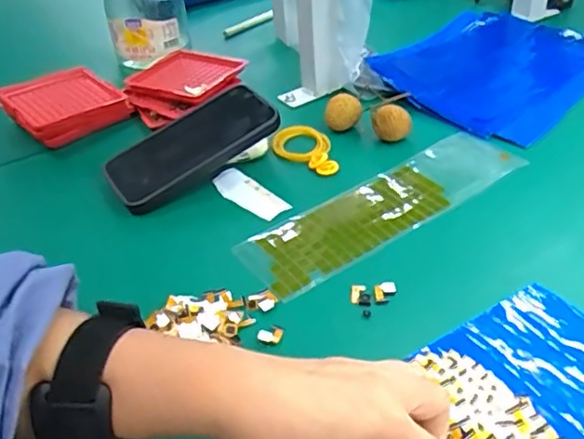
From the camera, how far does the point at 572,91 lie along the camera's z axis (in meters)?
0.658

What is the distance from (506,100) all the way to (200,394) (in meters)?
0.503

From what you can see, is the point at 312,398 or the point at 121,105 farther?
the point at 121,105

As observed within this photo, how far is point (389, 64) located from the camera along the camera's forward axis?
0.674m

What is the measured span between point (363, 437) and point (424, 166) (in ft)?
1.093

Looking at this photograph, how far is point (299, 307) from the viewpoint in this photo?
42.9 centimetres

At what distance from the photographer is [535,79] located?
2.241 ft

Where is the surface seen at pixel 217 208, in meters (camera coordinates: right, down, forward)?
(-0.065, -0.009, 0.521)

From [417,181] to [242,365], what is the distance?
314mm

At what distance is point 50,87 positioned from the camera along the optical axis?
25.74 inches

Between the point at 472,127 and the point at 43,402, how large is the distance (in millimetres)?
470

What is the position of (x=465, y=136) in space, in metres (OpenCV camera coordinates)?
(0.168, -0.081, 0.586)

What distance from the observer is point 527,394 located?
1.194 feet

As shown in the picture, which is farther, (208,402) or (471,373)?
(471,373)

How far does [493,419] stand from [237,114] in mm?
342

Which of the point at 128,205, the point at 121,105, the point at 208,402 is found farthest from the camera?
the point at 121,105

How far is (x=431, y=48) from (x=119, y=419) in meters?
0.596

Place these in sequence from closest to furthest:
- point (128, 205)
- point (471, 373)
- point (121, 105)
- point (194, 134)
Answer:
point (471, 373)
point (128, 205)
point (194, 134)
point (121, 105)

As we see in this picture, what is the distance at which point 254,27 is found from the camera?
0.813 m

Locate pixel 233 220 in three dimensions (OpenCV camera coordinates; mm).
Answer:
(-49, 1, 514)

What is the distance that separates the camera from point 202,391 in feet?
0.883

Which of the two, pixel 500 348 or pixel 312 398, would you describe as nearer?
pixel 312 398

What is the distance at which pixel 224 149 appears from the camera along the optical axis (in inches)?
20.65
